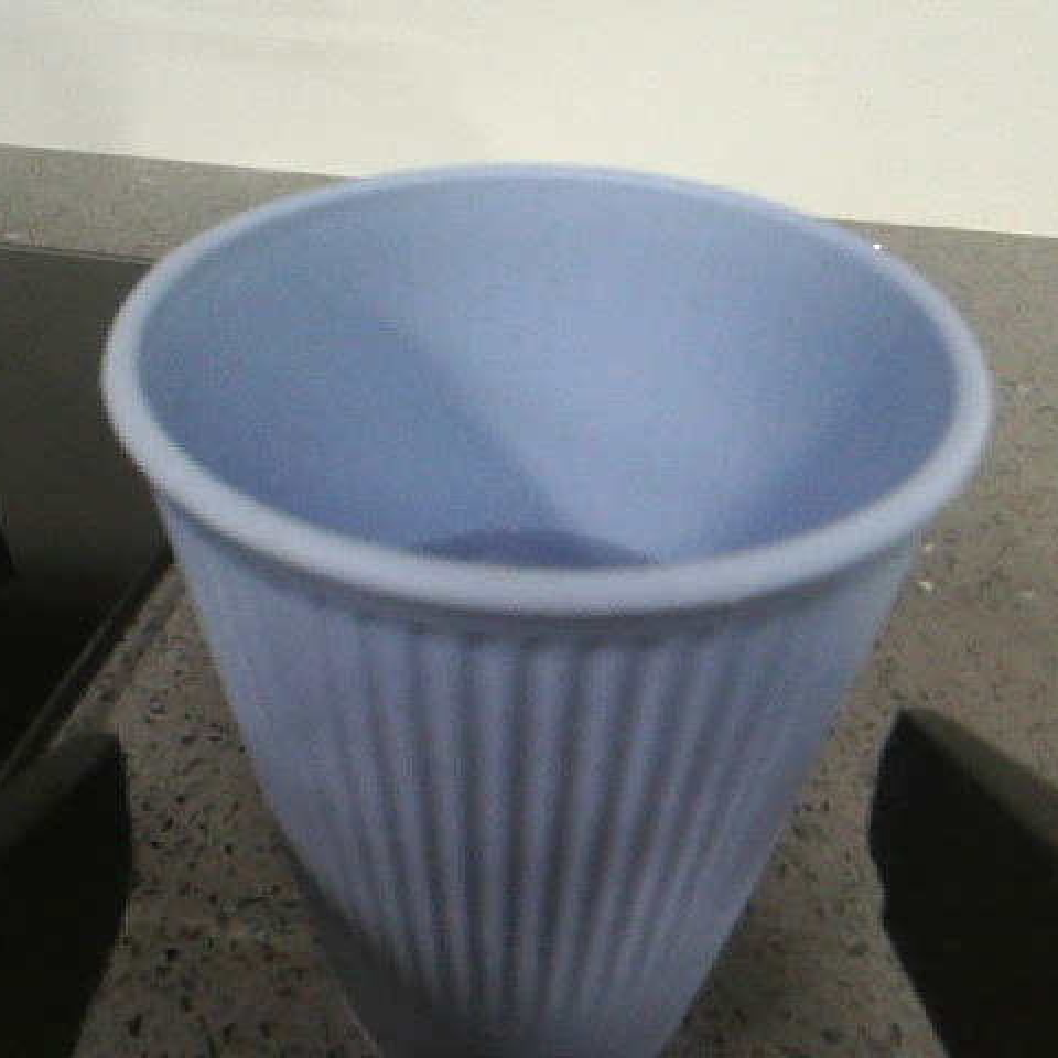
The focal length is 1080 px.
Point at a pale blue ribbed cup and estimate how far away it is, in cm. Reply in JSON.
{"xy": [666, 419], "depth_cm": 15.0}
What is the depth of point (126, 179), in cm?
42.4
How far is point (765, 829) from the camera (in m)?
0.12
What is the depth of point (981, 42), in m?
0.36
